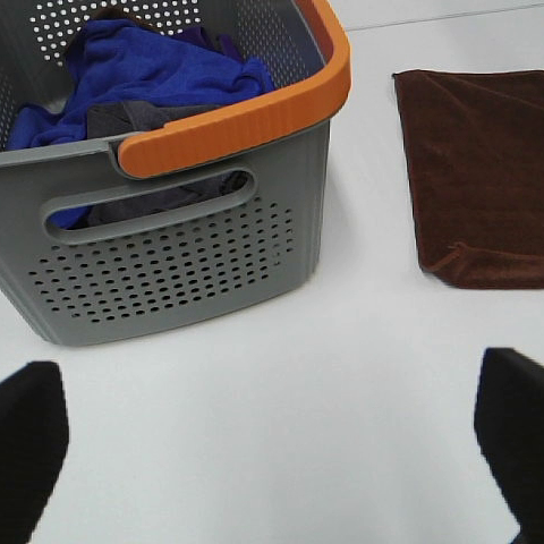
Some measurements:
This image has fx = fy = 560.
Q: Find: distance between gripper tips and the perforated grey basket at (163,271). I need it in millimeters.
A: 257
